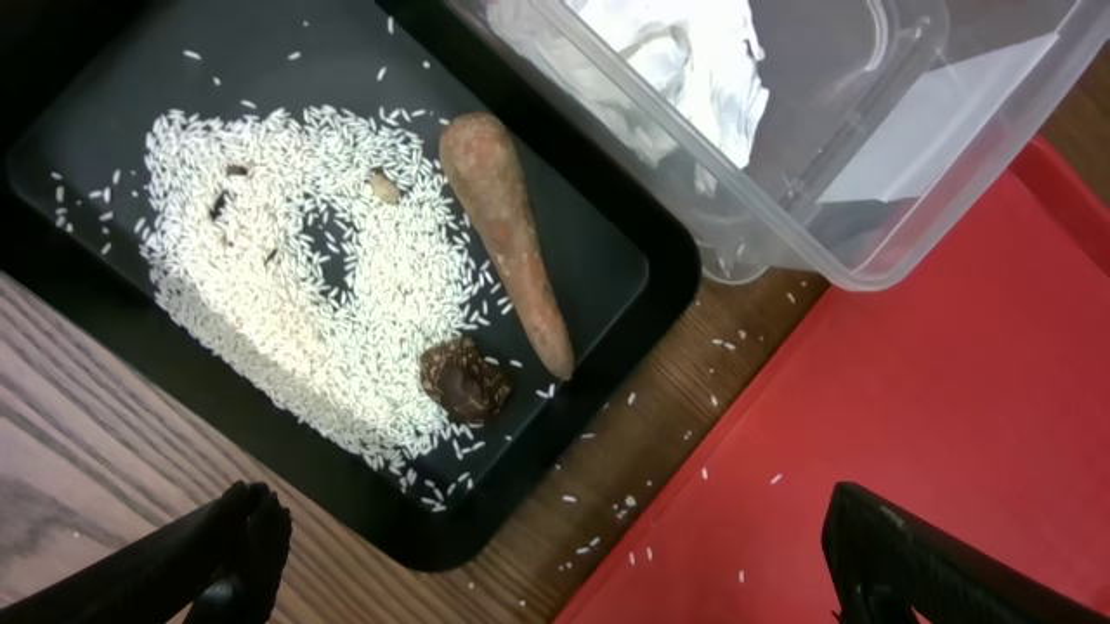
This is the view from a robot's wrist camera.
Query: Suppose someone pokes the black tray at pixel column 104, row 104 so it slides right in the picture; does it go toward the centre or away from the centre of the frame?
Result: toward the centre
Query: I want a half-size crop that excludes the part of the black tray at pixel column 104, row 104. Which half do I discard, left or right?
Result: left
